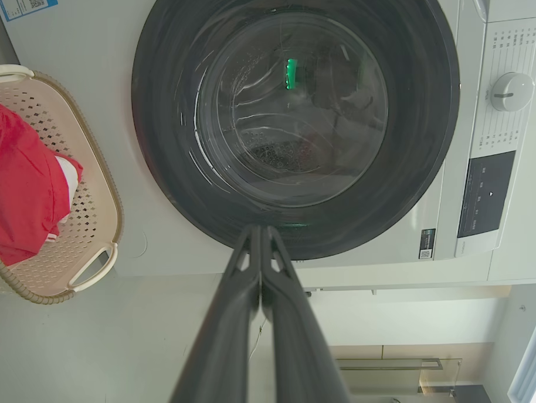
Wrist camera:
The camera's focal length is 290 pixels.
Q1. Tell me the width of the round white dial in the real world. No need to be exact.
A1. 5cm

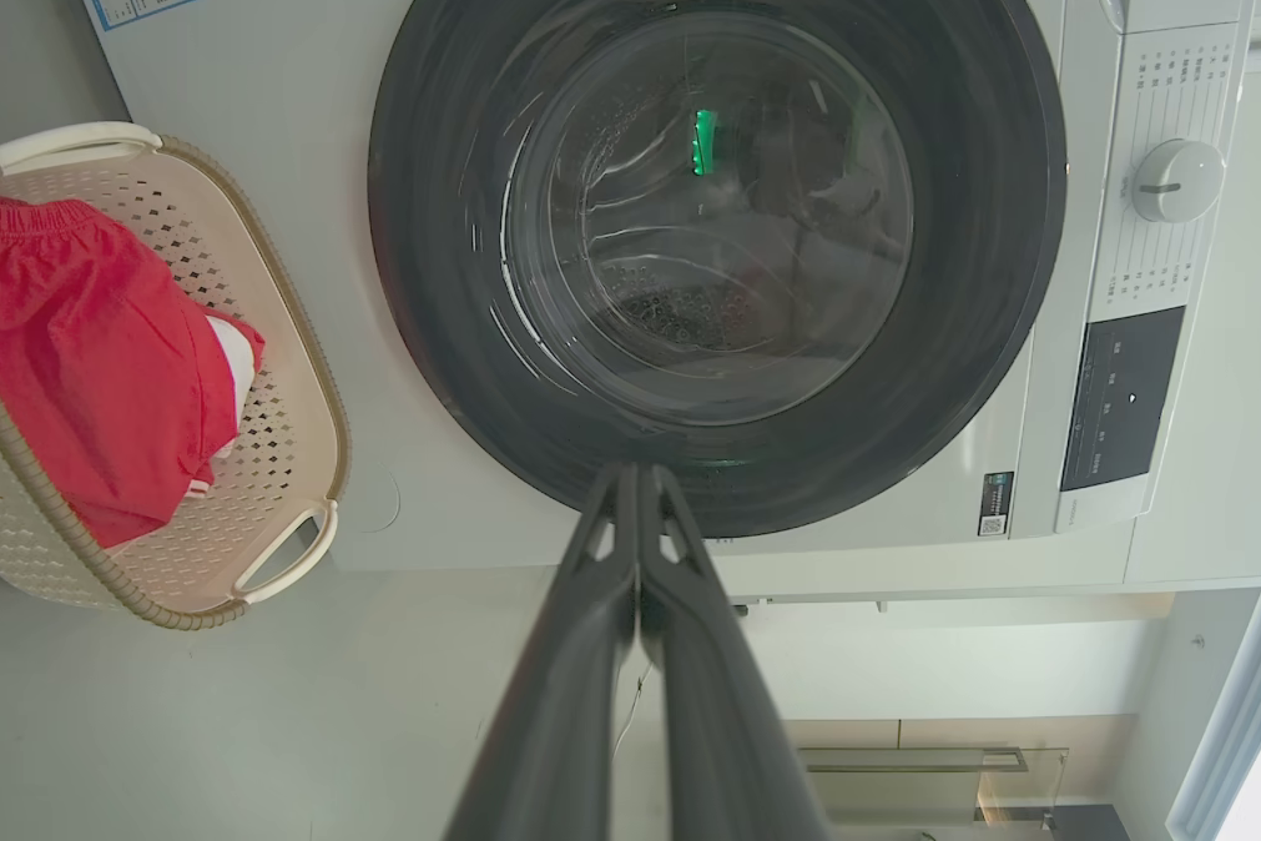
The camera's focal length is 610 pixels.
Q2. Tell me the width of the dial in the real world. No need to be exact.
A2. 5cm

